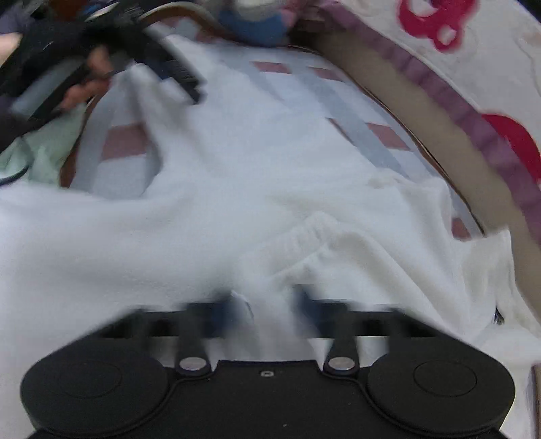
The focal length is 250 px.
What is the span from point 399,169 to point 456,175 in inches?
4.19

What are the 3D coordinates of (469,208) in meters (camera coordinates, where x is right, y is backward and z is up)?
(0.329, -0.308, 0.042)

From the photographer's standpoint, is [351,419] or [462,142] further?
[462,142]

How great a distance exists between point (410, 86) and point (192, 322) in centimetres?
47.8

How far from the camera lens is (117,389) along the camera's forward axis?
0.135 ft

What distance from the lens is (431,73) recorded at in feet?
0.907

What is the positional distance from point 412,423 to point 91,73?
1.054 feet

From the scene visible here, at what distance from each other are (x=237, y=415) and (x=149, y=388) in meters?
0.021

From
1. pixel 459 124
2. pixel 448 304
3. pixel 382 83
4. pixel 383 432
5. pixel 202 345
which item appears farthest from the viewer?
pixel 382 83

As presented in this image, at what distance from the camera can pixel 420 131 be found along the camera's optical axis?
1.187 feet

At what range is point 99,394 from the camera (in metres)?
0.038

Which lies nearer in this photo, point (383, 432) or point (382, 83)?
point (383, 432)

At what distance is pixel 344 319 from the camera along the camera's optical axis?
8.1 centimetres

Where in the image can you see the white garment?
(237,189)

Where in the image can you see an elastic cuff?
(304, 233)

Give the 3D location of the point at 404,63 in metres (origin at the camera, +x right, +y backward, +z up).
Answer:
(0.243, -0.318, 0.301)

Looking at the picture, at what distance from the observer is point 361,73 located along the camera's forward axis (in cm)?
43.8

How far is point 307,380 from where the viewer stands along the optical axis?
0.052m

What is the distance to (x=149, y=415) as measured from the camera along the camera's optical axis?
0.037 m
